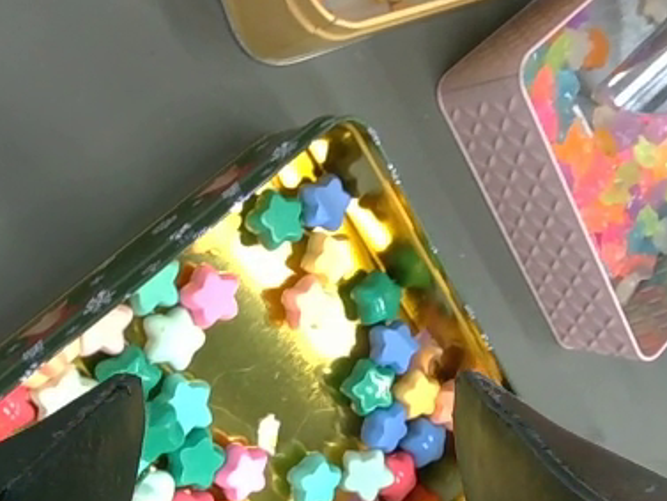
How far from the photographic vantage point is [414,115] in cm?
33.0

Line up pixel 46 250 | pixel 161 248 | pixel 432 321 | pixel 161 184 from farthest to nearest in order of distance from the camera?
pixel 432 321 → pixel 161 184 → pixel 46 250 → pixel 161 248

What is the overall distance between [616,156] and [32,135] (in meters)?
0.300

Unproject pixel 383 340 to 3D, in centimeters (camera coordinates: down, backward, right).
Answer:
(3.9, -30.1, 2.1)

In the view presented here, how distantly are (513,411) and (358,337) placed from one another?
192 mm

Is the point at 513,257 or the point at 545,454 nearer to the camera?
the point at 545,454

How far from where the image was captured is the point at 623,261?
392mm

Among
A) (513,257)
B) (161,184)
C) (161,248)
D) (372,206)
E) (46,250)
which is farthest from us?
(513,257)

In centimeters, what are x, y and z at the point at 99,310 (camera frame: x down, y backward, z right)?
(1.8, -20.3, -7.0)

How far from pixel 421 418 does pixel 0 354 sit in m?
0.186

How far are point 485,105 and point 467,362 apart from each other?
0.114 meters

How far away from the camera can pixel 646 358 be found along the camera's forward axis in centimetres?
35.3

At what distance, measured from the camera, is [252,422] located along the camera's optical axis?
28.1cm

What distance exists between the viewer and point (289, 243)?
286 mm

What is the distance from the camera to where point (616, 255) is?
1.278 ft

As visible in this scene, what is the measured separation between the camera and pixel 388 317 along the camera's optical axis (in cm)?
30.5

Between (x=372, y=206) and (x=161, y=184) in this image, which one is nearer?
(x=161, y=184)

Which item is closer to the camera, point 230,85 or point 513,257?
point 230,85

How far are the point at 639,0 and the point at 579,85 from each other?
0.066 metres

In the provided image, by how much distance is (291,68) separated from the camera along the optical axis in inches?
11.58

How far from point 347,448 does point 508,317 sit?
11.7 centimetres

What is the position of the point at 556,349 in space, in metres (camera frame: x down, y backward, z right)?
(0.055, -0.386, 0.123)

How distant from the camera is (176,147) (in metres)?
0.267
